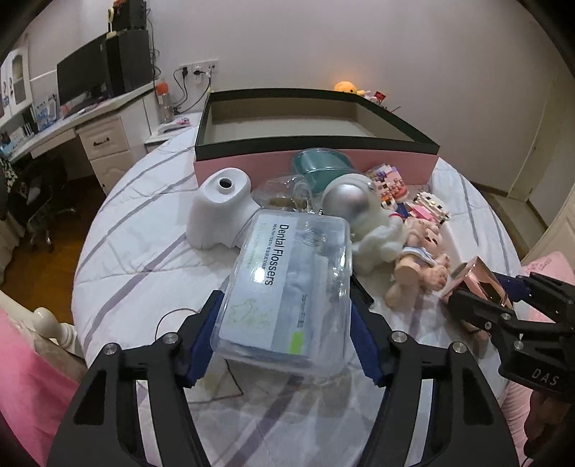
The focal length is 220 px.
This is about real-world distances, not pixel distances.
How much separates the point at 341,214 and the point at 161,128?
1283 mm

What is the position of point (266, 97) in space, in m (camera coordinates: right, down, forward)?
(-0.027, -0.245, 0.336)

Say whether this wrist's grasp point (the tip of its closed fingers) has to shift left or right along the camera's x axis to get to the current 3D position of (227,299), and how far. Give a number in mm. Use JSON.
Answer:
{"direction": "left", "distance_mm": 25}

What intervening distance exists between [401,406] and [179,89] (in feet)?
5.09

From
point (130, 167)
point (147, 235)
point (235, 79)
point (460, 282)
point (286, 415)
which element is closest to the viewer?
point (286, 415)

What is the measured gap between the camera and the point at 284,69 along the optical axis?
104.2 centimetres

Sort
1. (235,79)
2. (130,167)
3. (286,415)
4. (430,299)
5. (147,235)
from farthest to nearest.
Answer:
1. (235,79)
2. (130,167)
3. (147,235)
4. (430,299)
5. (286,415)

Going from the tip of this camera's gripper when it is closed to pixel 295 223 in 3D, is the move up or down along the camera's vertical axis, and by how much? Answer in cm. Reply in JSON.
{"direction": "up", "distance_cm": 4.2}

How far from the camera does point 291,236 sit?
116mm

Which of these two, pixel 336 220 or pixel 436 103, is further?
pixel 436 103

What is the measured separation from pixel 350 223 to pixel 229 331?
10.4 cm

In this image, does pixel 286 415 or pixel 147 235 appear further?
pixel 147 235

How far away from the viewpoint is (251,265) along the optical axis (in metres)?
0.11

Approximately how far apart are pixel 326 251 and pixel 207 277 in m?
0.08

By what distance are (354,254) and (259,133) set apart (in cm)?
24.5

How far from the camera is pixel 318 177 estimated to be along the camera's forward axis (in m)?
0.17

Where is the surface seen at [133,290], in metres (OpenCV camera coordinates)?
(-0.107, 0.039, 0.131)

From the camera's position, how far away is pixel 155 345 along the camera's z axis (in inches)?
2.62

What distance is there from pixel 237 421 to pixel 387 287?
133mm

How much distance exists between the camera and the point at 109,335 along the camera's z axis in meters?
0.10

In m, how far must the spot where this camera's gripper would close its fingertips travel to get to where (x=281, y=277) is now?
0.03

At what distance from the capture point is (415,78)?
1.03 meters

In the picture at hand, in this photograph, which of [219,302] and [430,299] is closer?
[219,302]

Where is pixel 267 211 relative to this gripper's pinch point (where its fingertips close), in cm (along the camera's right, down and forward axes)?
(-0.9, -5.0, 0.2)

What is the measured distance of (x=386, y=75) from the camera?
1.05 meters

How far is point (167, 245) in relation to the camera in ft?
0.53

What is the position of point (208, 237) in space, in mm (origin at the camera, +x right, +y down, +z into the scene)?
(-52, 1, 153)
